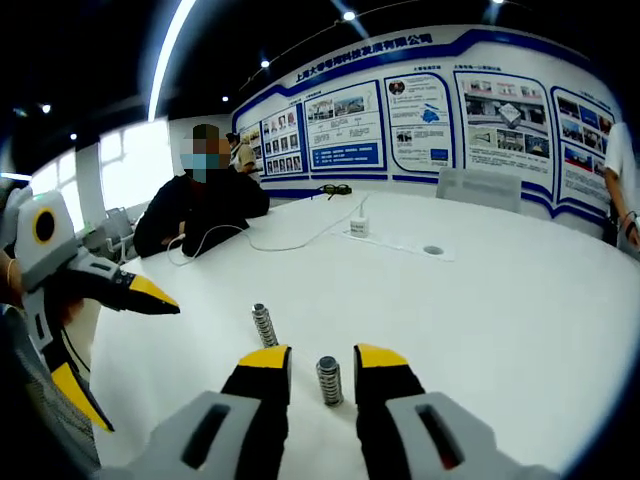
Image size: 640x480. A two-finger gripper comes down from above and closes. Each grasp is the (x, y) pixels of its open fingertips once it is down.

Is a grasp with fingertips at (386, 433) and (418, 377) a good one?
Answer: No

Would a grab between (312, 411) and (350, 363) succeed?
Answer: Yes

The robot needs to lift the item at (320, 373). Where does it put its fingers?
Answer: [[304, 387], [355, 381]]

